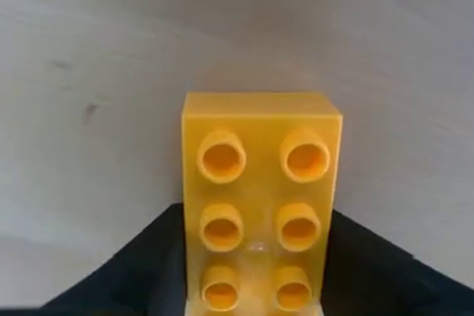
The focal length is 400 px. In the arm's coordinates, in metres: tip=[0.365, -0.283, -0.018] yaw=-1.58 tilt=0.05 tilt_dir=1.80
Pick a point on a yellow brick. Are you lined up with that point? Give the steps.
Yellow brick: pixel (260, 222)
Where the gripper would land: (248, 223)
Gap right in the image ≈ 0.001 m
Gap up in the image ≈ 0.014 m
Image right, in the arm's axes = (cos(yaw), sin(yaw)) = (cos(-1.58), sin(-1.58)) = (-0.009, -1.000)
Image up, in the arm's axes = (-sin(yaw), cos(yaw)) = (1.000, -0.009)
Move = gap right × image right + gap up × image up = 0.001 × (-0.009, -1.000) + 0.014 × (1.000, -0.009) = (0.014, -0.001) m
Goal = tip + move = (0.365, -0.283) + (0.014, -0.001) = (0.379, -0.284) m
Distance to move = √(0.014² + (-0.001)²) = 0.014 m
Lined up (within 0.02 m)? 0.014 < 0.02, so yes
